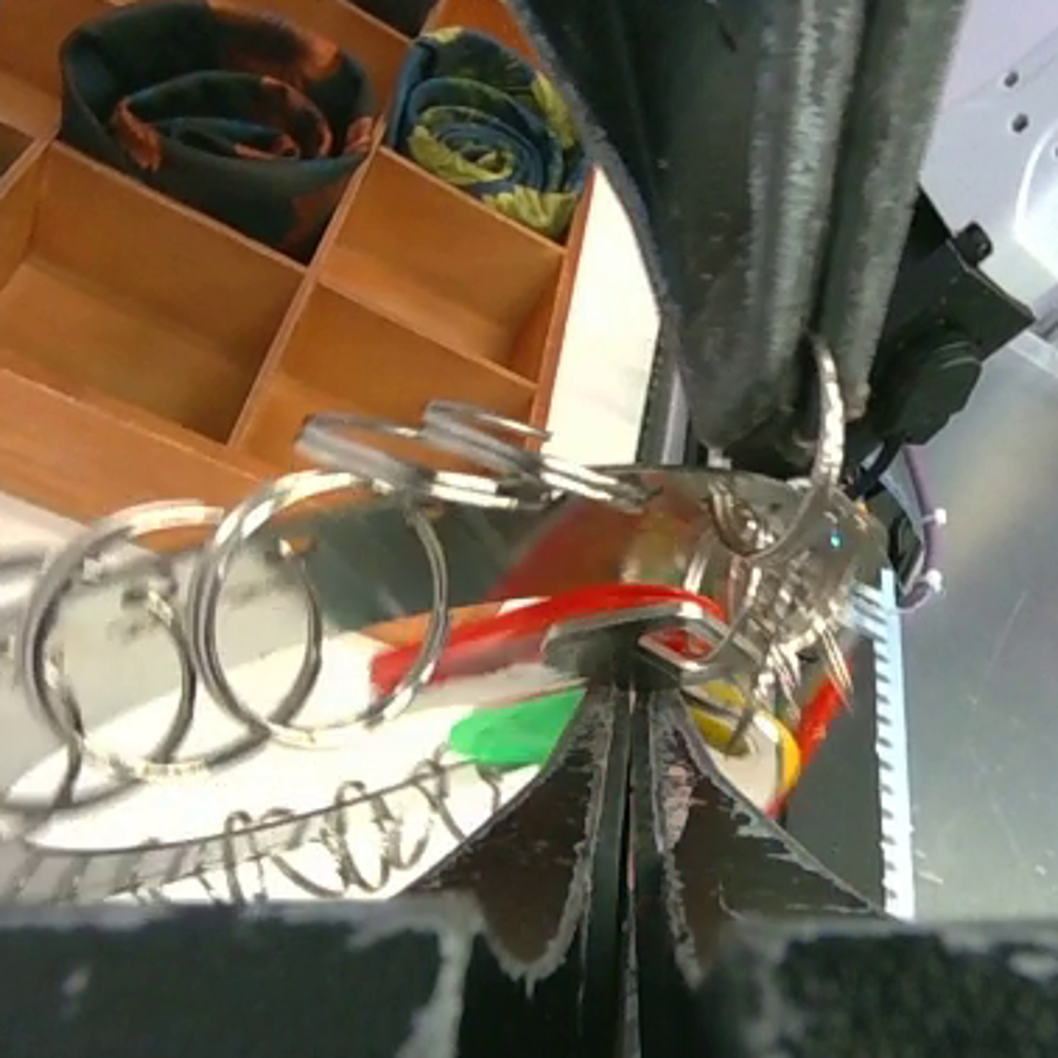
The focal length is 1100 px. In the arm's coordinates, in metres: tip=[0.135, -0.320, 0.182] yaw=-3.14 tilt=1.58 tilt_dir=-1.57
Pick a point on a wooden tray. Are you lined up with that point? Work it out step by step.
Wooden tray: pixel (99, 351)
Going straight down, the gripper lands at: (289, 1042)
Gap right in the image ≈ -0.103 m
Gap up in the image ≈ 0.191 m
Image right, in the arm's axes = (cos(yaw), sin(yaw)) = (cos(-3.14), sin(-3.14)) = (-1.000, -0.002)
Image up, in the arm's axes = (-sin(yaw), cos(yaw)) = (0.002, -1.000)
Move = gap right × image right + gap up × image up = -0.103 × (-1.000, -0.002) + 0.191 × (0.002, -1.000) = (0.103, -0.191) m
Goal = tip + move = (0.135, -0.320) + (0.103, -0.191) = (0.238, -0.511) m
Distance to move = √(0.103² + (-0.191)²) = 0.217 m
Lined up (within 0.02 m)? 0.217 ≥ 0.02, so no
